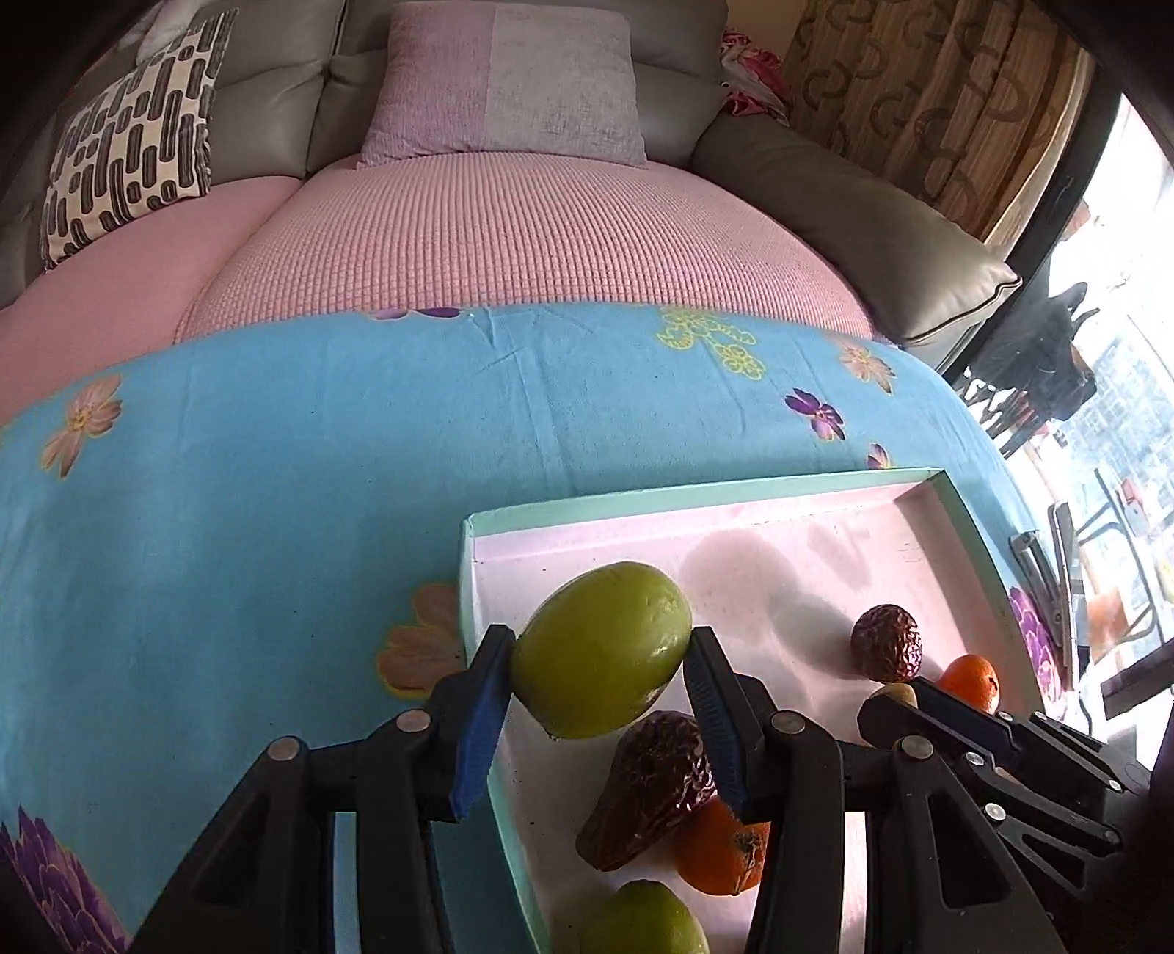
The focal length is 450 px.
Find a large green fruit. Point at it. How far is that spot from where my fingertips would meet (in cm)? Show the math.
Where the fingertips would meet: pixel (594, 634), depth: about 13.1 cm
Large green fruit: pixel (596, 654), depth: about 9.8 cm
Ahead = object depth - fingertip depth = 9.8 - 13.1 = -3.3 cm
Right of the fingertips: about 0.1 cm
Down from the fingertips: about -0.4 cm
Total distance = sqrt(ahead^2 + right^2 + down^2) = sqrt((-3.3)^2 + 0.1^2 + (-0.4)^2) = 3.3 cm
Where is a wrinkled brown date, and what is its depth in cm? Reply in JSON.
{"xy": [662, 776], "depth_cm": 11.3}
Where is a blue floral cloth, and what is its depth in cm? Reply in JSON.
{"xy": [226, 518], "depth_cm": 14.7}
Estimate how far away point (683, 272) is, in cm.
34.6
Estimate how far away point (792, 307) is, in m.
0.381
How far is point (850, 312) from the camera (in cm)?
43.1
